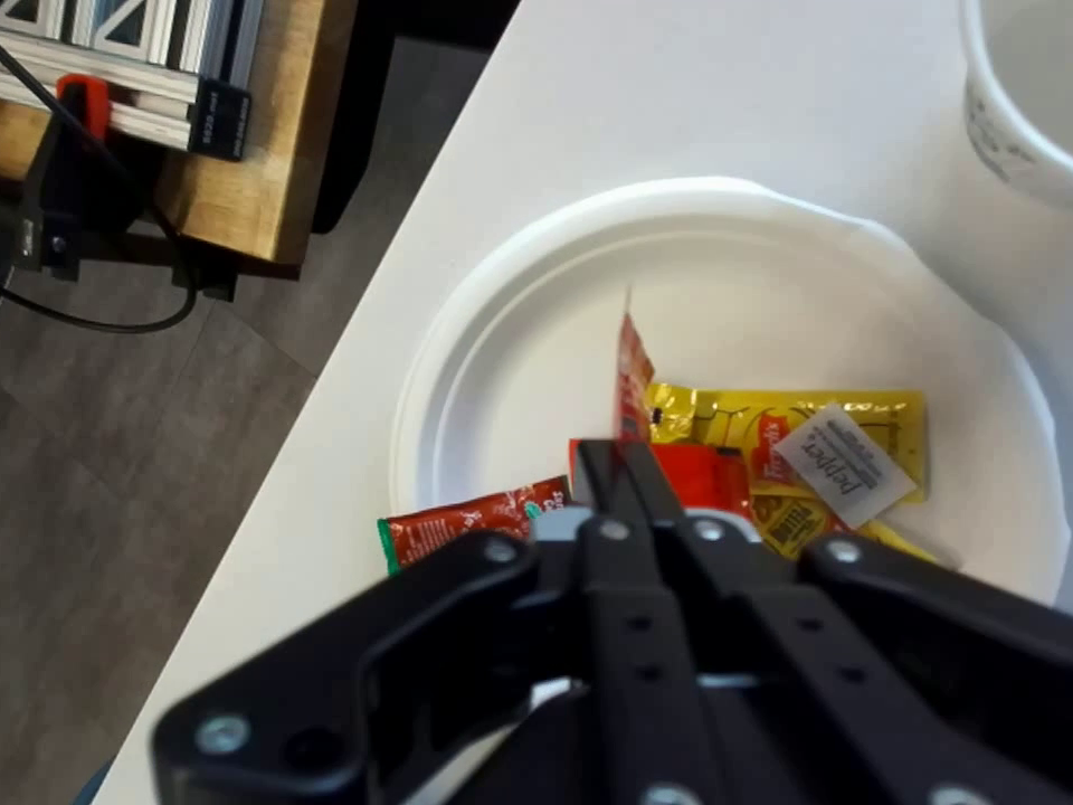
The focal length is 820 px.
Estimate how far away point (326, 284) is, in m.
1.36
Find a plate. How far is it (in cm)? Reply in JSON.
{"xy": [514, 324], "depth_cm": 31.0}
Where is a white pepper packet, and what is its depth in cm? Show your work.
Position in the image: (843, 465)
Endpoints: (802, 422), (884, 511)
Apparent size = √((884 - 802)² + (511 - 422)²) = 121 px
True size ≈ 3.9 cm
Distance from the camera = focal length × true size / apparent size = 820 × 3.9 / 121 = 26.4 cm
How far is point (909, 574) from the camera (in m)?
0.12
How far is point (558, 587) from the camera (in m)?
0.12
